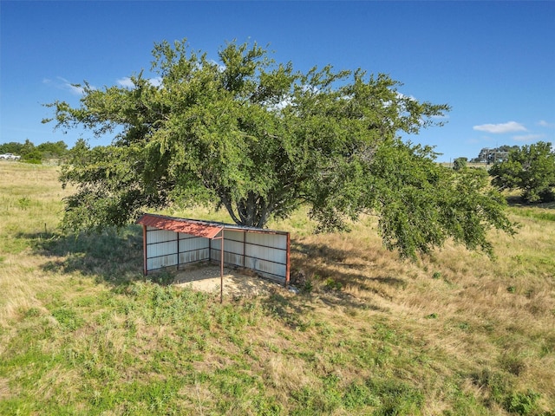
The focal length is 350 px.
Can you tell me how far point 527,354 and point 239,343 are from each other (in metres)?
8.43

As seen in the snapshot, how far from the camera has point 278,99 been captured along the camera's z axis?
56.4ft

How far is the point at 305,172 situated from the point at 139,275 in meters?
9.25

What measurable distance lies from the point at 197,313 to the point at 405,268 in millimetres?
12889

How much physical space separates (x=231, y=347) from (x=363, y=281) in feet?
30.6

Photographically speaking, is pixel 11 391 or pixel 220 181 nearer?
pixel 11 391

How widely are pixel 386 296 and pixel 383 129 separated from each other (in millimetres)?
7904

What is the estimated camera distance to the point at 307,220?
3331 centimetres

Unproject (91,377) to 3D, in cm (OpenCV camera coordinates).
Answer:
(-460, 419, 866)

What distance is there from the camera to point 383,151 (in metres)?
12.4

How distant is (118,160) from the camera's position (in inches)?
543

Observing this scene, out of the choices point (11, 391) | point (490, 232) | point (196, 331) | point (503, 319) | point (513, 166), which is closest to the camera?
point (11, 391)

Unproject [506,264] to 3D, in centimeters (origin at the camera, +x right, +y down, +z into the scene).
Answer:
(1361, 337, 2080)

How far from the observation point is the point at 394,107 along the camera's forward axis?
1691cm

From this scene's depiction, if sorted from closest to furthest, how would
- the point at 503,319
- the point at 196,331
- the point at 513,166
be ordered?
1. the point at 196,331
2. the point at 503,319
3. the point at 513,166

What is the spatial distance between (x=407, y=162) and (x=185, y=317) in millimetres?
9481

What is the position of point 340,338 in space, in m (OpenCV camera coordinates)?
(2.04, 4.24, 11.38)

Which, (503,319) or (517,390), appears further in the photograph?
(503,319)

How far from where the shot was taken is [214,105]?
13.1 metres

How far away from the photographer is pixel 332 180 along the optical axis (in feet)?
40.6

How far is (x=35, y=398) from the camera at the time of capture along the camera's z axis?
25.6 feet

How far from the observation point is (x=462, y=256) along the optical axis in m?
22.7

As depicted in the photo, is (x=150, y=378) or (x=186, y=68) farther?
(x=186, y=68)
